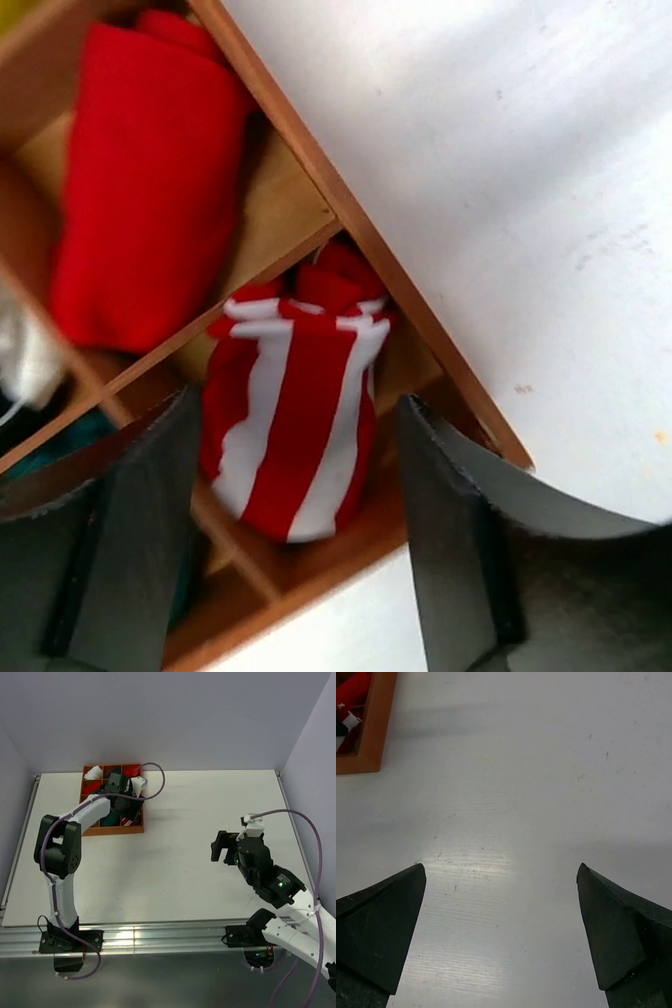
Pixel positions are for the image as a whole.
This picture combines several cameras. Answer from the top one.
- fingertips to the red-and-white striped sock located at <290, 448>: 18 mm.
